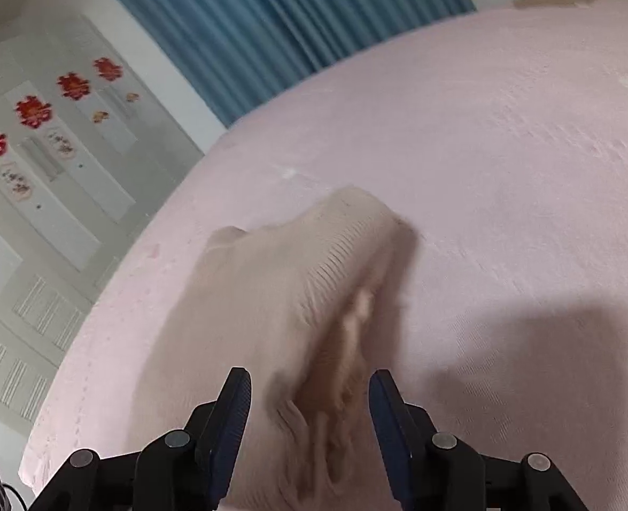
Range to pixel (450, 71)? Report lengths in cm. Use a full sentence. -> By my estimate, pixel (450, 71) is 50.3 centimeters from the camera.
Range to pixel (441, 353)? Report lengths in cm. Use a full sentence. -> By my estimate, pixel (441, 353) is 16.4 centimeters from the camera.
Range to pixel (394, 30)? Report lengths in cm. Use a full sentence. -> By my estimate, pixel (394, 30) is 161.0 centimeters from the camera.
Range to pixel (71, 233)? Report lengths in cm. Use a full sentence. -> By my estimate, pixel (71, 233) is 139.8 centimeters from the camera.
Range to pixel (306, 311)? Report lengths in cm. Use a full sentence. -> By my estimate, pixel (306, 311) is 18.1 centimeters from the camera.
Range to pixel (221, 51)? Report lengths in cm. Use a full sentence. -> By my estimate, pixel (221, 51) is 184.2 centimeters from the camera.
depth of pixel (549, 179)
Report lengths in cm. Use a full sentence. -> The z-distance from the camera to pixel (549, 179) is 20.7 centimeters.
